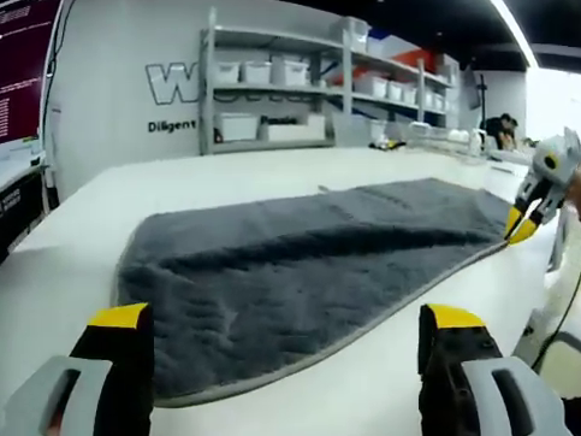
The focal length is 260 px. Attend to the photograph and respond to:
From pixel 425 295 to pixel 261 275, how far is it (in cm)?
15.4

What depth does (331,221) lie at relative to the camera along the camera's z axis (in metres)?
0.363

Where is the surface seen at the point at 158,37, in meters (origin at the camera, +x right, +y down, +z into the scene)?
(-1.408, -1.875, 1.934)

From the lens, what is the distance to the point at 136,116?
84.40 inches

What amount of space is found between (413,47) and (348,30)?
2.369 metres

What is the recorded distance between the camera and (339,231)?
10.78 inches

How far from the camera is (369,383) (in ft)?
0.416

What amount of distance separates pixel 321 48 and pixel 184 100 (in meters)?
1.670

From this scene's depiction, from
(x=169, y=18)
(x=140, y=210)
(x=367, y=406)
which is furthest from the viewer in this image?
(x=169, y=18)

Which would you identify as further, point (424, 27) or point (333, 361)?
point (424, 27)

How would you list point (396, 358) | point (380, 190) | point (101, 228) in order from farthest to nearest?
point (380, 190) → point (101, 228) → point (396, 358)

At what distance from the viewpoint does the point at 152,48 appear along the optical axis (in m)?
1.952

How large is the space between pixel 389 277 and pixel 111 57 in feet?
9.680

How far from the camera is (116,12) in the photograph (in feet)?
5.008

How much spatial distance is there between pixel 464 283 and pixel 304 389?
19.0cm

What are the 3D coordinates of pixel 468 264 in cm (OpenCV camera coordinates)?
(20.5, 5.8, 24.0)

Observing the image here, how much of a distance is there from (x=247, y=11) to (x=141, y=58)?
1361 millimetres

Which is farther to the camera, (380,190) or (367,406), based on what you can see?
(380,190)

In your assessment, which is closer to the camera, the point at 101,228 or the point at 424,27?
the point at 101,228

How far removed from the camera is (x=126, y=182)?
0.612 metres

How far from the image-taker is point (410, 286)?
0.696 feet

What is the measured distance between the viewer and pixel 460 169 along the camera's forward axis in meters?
0.856

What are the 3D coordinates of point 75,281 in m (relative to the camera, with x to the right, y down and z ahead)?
(-0.224, 0.073, 0.191)
